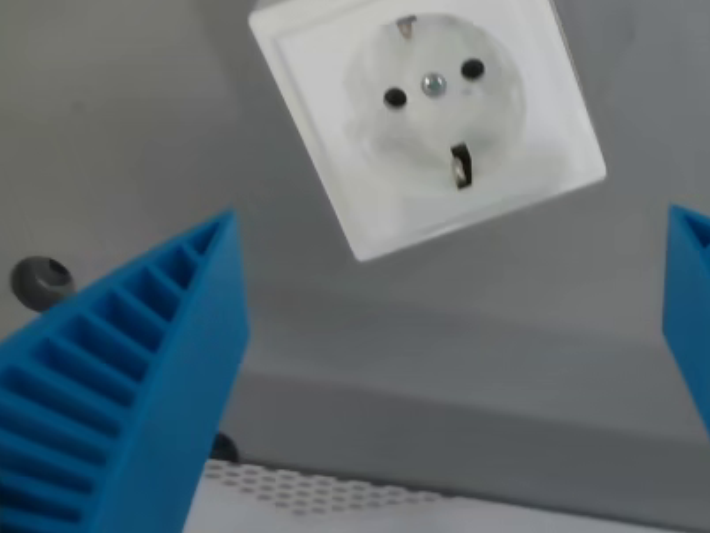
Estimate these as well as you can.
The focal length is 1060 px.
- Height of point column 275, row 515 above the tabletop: 2.4cm
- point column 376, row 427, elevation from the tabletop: 0.0cm
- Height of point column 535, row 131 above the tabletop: 5.0cm
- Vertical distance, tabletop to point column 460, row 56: 3.2cm
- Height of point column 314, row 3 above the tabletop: 4.6cm
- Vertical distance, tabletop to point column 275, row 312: 0.0cm
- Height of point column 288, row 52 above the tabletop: 4.8cm
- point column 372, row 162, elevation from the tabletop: 4.7cm
